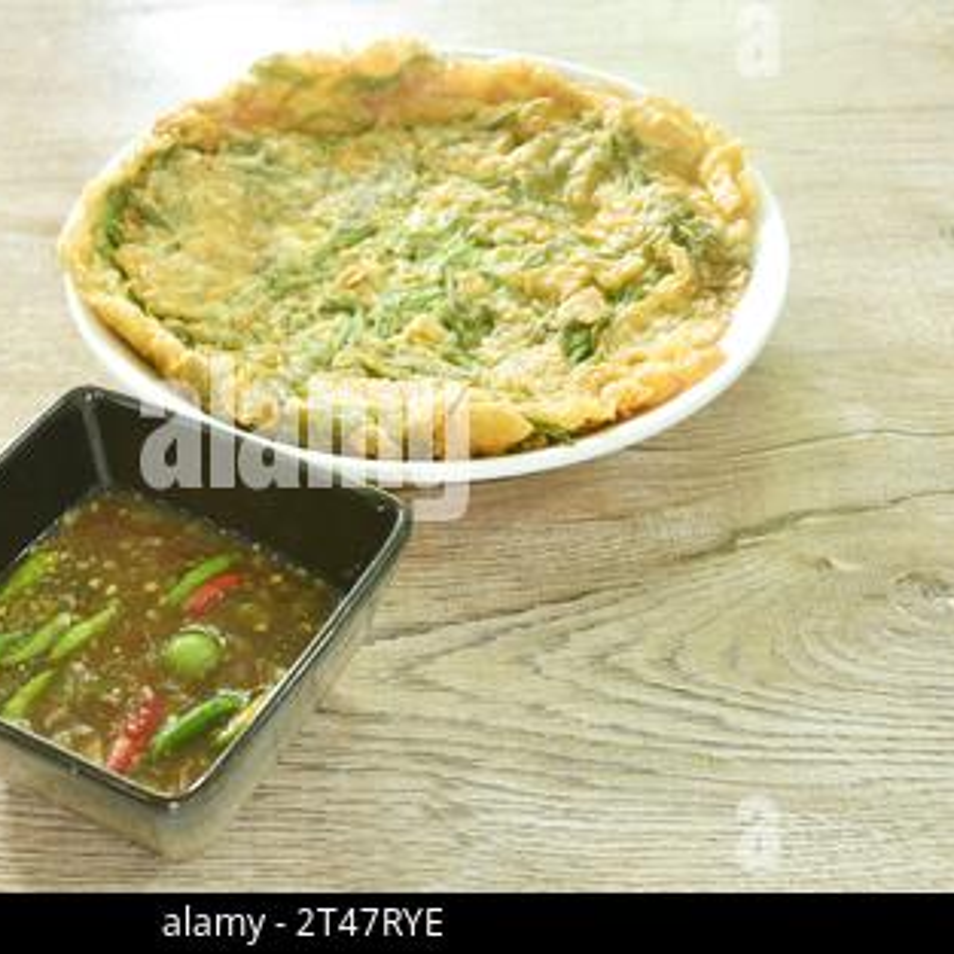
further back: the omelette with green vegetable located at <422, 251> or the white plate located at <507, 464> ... the omelette with green vegetable
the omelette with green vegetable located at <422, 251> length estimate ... 22.2 cm
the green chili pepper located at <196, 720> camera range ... 52.2 cm
